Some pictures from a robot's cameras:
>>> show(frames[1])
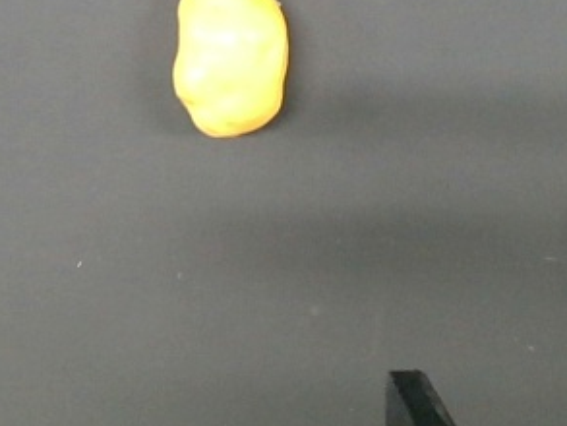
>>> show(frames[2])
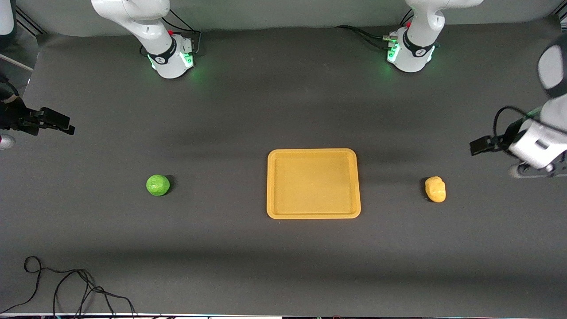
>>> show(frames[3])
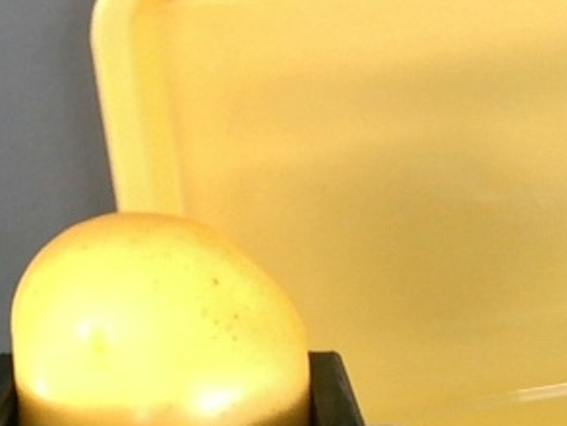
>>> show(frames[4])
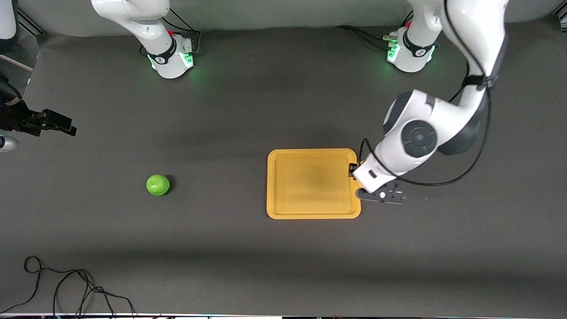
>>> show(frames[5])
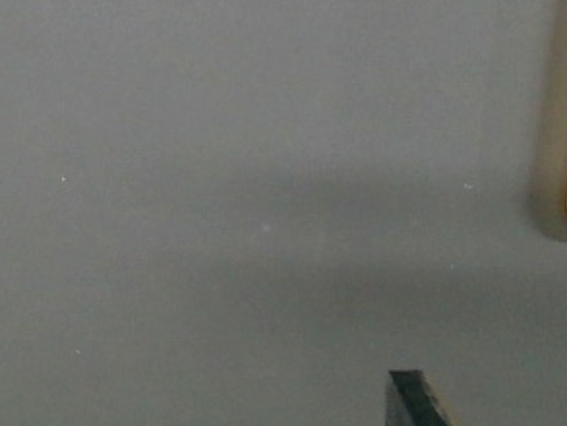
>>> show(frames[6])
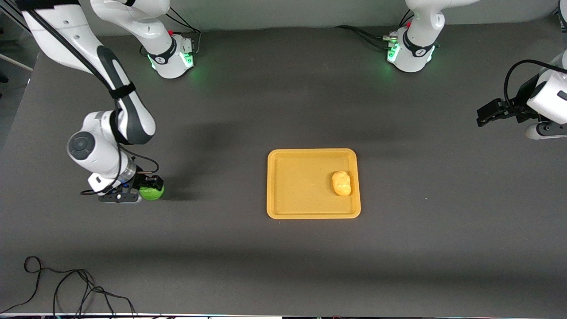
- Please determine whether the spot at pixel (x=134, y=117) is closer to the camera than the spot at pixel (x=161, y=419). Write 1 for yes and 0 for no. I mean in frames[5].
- 1
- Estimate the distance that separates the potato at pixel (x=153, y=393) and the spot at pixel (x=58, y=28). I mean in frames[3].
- Estimated: 216 mm.
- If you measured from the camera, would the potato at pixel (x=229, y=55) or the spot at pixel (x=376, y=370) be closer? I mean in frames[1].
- The potato at pixel (x=229, y=55), by the look of it.
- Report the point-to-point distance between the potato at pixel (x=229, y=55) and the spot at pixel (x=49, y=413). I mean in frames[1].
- About 301 mm.
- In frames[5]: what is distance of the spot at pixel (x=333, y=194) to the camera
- I'd say 584 mm.
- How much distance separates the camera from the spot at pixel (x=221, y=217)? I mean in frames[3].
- The camera is 342 mm from the spot at pixel (x=221, y=217).
